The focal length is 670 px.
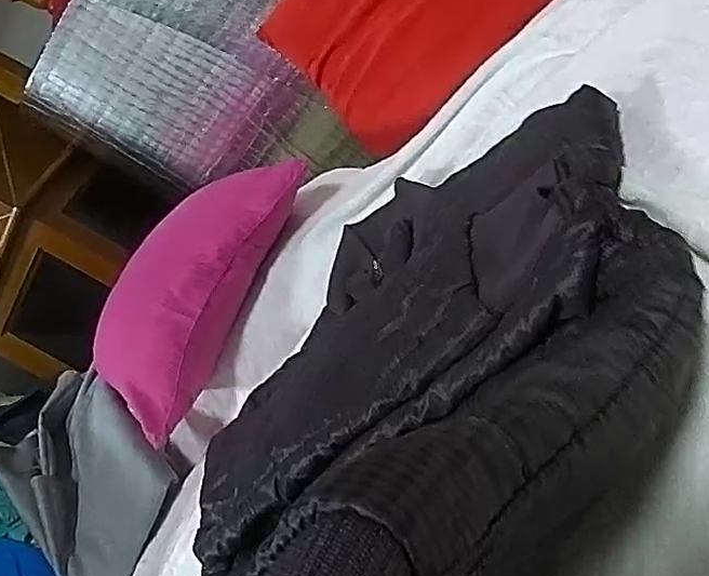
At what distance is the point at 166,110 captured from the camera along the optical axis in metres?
1.196

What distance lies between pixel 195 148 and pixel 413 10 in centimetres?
54.0

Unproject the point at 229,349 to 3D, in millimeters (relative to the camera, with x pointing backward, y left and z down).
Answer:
(-885, 166, 81)

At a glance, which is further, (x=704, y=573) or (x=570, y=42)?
(x=570, y=42)

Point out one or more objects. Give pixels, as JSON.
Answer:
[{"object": "jacket", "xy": [460, 353]}]

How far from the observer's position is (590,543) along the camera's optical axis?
0.285m

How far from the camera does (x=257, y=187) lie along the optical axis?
0.817 meters

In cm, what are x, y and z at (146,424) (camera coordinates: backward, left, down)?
(-79.2, 25.7, 16.5)

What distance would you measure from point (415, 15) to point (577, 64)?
37.9 cm

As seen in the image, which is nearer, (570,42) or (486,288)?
(486,288)

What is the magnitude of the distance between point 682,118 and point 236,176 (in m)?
0.614

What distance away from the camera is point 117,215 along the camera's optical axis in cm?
123.7

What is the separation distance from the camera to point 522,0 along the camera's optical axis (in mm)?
805

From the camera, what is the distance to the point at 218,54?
44.18 inches

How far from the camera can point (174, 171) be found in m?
1.274

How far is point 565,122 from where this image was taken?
45.4 centimetres

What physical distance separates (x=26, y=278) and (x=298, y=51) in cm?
66.3

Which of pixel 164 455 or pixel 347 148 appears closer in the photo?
pixel 164 455
